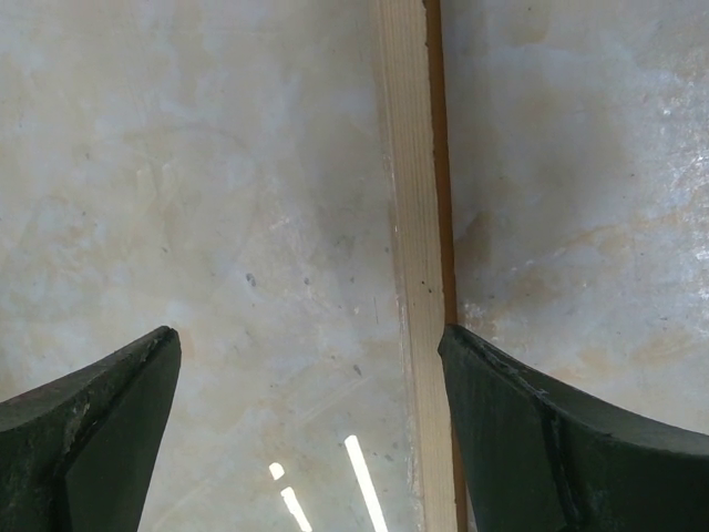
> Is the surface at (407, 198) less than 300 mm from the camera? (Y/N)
Y
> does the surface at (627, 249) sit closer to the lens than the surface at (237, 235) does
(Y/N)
Y
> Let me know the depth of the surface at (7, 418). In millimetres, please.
74 mm
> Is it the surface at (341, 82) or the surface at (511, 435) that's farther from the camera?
the surface at (341, 82)
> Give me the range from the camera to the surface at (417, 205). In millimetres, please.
157 mm
